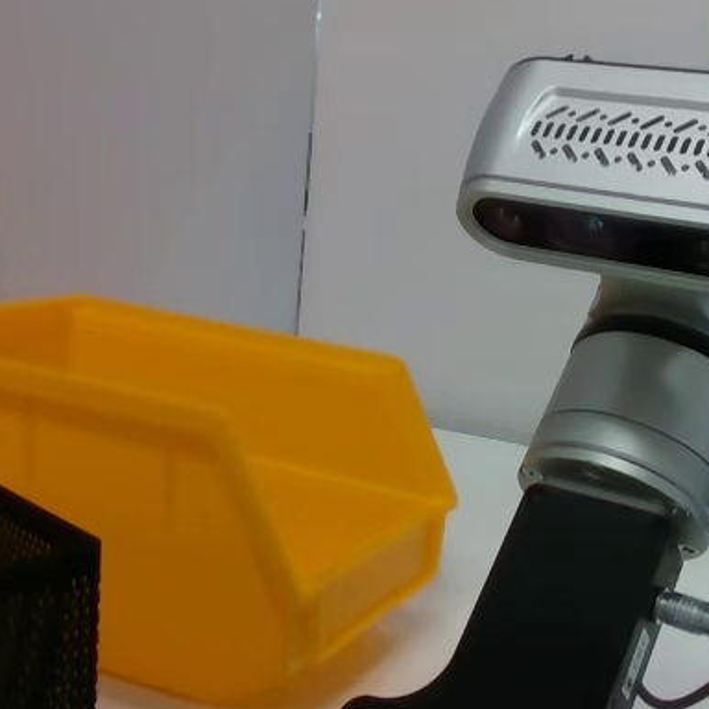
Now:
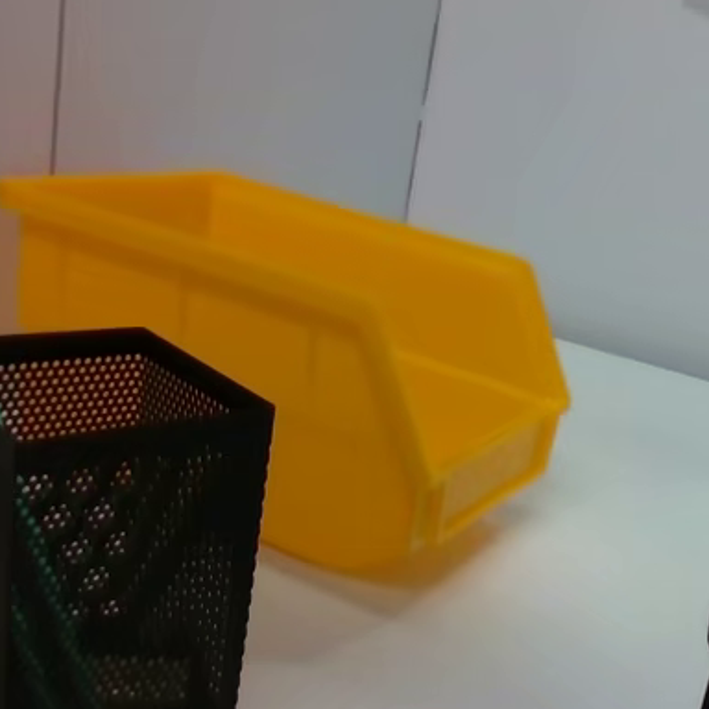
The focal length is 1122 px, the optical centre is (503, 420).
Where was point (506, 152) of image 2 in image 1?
[392, 253]
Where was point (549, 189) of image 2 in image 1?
[438, 286]
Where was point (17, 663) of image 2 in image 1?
out of view
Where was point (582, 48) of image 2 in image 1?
[457, 147]
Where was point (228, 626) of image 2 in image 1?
out of view
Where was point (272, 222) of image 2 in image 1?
[136, 342]
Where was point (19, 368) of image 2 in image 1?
out of view
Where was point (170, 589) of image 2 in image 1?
out of view
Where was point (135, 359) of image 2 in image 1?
out of view
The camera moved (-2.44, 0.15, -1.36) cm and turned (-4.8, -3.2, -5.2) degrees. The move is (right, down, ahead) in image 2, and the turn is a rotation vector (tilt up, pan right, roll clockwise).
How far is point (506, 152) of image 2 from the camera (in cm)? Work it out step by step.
Match in image 1: (392, 253)
Lens distortion: small
With the camera's turn undone = (392, 253) rotated by (4.8, 3.2, 5.2) degrees = (474, 150)
Parallax in x = 474 - 506 = -32 px
Pixels from centre = 474 - 503 = -29 px
Depth = (focal length * move right - pixels from centre * move ahead) / parallax = (1122 * (-2.44) - (-29) * (-1.36)) / (-32) = (-2737.68 - 39.44) / (-32) = -2777.12 / (-32) = 86.8 cm
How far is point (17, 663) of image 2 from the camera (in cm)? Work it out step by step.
Match in image 1: out of view, so can't triangulate
Depth by eye ≈ 28.0 cm
